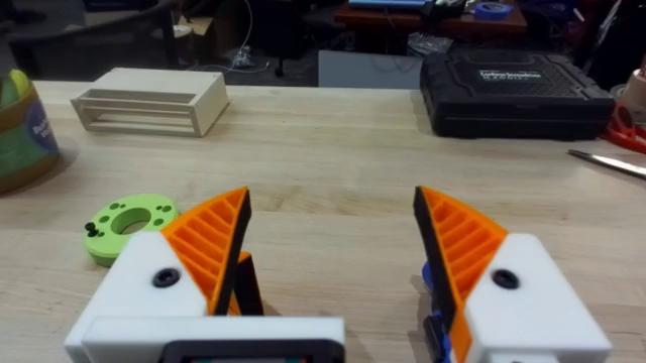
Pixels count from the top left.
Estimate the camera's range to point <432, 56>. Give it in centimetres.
59.1 cm
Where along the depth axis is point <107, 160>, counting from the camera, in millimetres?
487 mm
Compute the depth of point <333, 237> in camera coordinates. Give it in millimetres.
378 mm
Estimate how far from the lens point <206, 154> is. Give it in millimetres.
495 mm
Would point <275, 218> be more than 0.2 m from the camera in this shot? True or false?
true
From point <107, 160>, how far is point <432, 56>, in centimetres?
50.1 cm
